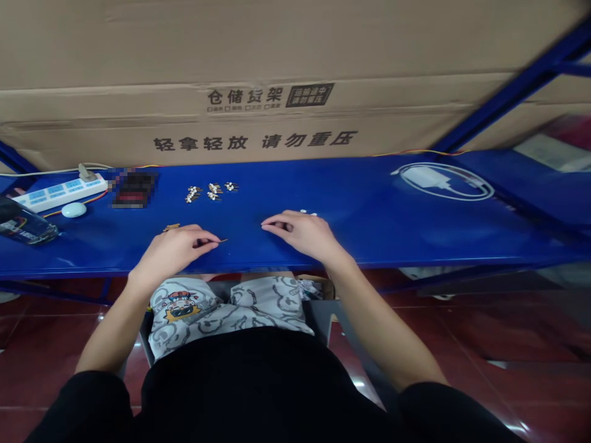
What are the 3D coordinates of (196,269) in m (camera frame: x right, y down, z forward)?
(-0.259, 0.178, 0.488)

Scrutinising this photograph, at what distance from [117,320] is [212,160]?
0.505 meters

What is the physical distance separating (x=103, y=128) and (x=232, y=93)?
29.4 centimetres

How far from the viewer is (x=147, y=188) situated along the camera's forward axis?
38.6 centimetres

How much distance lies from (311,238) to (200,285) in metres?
0.393

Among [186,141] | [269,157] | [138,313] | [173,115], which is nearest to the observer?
[138,313]

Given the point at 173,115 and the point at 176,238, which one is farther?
the point at 173,115

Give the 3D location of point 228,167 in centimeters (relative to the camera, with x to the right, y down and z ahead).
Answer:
(-17.1, -19.8, 51.7)

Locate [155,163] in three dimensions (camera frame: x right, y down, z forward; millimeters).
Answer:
(-357, -214, 433)

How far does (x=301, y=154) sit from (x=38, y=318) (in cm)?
153.8

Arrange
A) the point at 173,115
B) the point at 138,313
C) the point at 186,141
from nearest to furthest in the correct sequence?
the point at 138,313, the point at 173,115, the point at 186,141

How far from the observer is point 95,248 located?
32.2cm

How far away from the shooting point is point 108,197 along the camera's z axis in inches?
13.05

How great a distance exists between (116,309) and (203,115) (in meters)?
0.491

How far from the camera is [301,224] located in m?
0.345

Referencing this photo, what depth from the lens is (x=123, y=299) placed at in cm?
20.6

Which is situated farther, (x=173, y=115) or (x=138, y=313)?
(x=173, y=115)

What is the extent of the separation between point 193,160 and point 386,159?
0.522m

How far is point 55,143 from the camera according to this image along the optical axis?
0.924 ft

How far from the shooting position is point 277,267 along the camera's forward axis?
572 mm

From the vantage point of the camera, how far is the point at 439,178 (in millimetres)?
606

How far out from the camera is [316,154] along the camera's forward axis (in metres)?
0.605

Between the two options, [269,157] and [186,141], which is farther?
[269,157]
